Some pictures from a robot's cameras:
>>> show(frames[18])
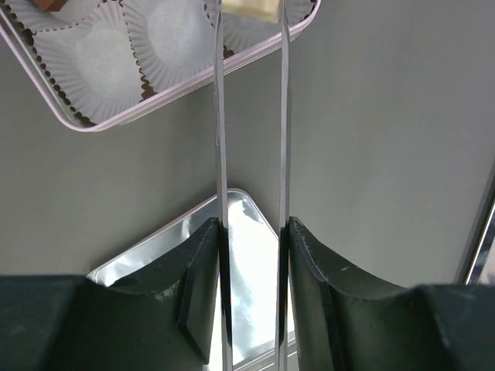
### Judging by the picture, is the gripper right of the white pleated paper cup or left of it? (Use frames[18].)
right

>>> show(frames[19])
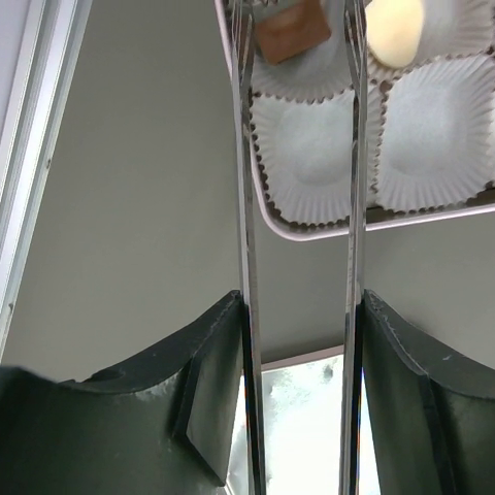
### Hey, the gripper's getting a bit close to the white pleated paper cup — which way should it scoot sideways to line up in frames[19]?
right

